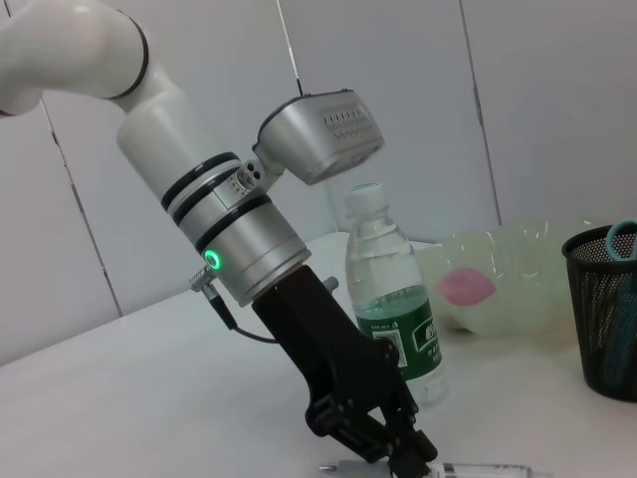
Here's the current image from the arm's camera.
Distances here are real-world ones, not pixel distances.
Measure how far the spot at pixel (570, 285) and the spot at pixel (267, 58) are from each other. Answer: Approximately 72.3 centimeters
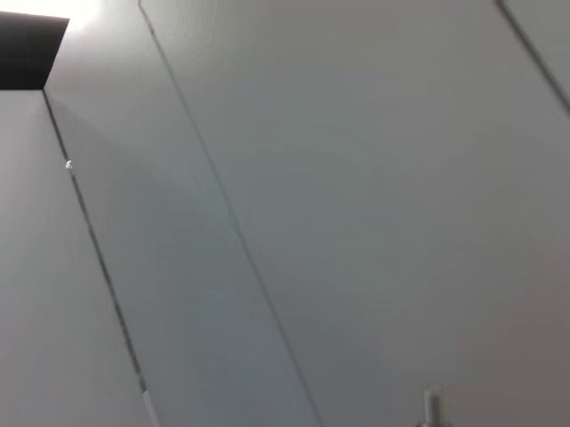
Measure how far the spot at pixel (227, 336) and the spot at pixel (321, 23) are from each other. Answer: Approximately 42.7 centimeters
